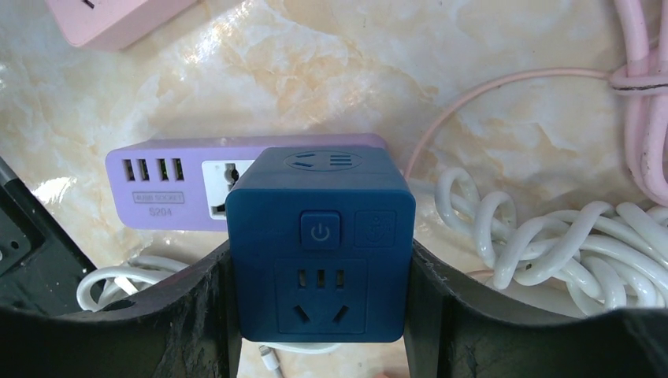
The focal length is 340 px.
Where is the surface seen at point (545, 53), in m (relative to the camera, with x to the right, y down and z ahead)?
(0.104, -0.068, 0.166)

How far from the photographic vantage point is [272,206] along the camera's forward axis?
103mm

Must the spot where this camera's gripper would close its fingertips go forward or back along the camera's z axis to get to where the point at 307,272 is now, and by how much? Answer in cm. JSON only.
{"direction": "back", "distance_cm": 4.0}

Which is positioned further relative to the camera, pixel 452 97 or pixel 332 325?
pixel 452 97

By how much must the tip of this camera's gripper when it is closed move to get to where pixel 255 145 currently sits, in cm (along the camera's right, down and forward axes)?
(-3.7, -4.5, 3.0)

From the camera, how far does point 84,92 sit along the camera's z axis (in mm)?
216

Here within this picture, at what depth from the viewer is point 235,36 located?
19.0 centimetres

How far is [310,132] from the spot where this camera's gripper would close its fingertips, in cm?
7.4

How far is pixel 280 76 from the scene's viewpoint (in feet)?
0.63

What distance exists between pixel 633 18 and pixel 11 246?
1.312 feet

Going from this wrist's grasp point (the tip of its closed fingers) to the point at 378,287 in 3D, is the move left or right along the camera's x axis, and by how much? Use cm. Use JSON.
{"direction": "right", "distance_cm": 1.8}

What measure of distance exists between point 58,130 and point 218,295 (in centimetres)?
21.4

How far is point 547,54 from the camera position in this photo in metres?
0.17

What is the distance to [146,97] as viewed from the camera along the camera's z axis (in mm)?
209

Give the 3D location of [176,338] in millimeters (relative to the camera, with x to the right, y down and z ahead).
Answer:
(-33, 30, 70)

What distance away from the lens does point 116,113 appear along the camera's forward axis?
0.22 meters

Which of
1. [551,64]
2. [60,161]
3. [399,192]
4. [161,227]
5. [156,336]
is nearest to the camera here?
[156,336]

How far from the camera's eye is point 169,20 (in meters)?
0.19

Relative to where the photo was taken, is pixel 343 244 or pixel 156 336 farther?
pixel 343 244

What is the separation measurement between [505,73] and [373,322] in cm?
14.0

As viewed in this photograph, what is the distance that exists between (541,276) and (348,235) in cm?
10.4

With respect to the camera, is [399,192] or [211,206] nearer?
[399,192]

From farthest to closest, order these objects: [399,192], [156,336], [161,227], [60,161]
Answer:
[60,161] > [161,227] > [399,192] > [156,336]

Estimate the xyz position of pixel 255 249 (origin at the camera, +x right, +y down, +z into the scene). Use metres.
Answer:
(-0.025, 0.018, 0.107)

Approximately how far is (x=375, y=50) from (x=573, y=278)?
14.7 cm

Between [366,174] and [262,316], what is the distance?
0.06 meters

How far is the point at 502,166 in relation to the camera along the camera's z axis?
0.19 metres
